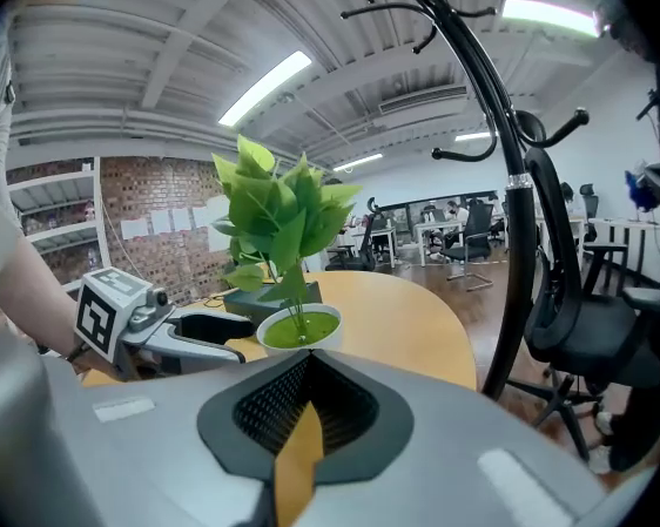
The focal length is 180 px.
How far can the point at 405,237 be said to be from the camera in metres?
5.490

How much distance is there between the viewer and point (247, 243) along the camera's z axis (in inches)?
7.16

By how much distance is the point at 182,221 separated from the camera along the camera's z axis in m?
1.917

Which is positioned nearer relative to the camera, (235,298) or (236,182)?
(236,182)

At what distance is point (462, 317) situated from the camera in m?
1.547

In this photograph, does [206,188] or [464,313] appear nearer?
[464,313]

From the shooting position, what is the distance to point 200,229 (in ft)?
7.031

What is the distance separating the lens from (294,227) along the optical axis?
6.57 inches

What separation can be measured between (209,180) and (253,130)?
1121mm

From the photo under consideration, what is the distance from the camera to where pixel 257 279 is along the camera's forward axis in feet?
0.627

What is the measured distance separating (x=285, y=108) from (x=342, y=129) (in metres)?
1.449

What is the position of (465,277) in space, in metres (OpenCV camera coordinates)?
(2.034, 0.199, 2.397)

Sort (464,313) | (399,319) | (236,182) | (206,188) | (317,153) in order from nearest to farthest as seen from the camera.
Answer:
1. (236,182)
2. (399,319)
3. (464,313)
4. (206,188)
5. (317,153)

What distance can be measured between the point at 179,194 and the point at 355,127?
3.210 meters

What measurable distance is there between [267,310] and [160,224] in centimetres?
242.5

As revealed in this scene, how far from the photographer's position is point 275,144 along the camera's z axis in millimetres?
3334

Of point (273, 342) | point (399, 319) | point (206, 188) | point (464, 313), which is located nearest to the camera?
point (273, 342)

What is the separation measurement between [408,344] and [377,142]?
5370 mm

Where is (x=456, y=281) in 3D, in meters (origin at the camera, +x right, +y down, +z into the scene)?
(1.868, 0.249, 2.407)

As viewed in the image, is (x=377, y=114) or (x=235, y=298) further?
(x=377, y=114)

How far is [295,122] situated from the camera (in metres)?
2.768

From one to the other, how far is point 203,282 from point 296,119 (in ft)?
10.317

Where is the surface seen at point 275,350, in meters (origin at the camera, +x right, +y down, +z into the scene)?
(-0.062, 0.102, 0.189)
